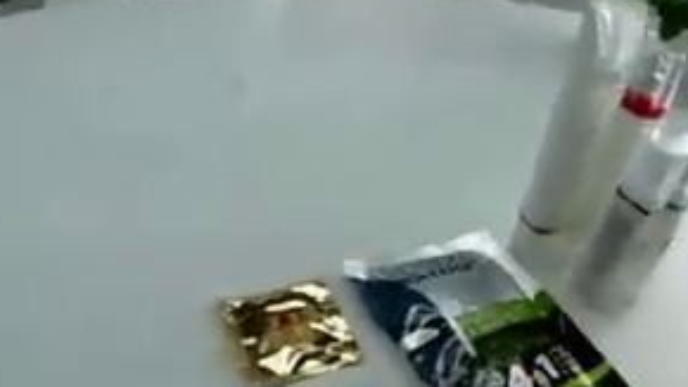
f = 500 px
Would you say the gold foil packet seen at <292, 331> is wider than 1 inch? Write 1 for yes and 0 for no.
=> 1
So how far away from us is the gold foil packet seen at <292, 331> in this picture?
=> About 0.265 meters.
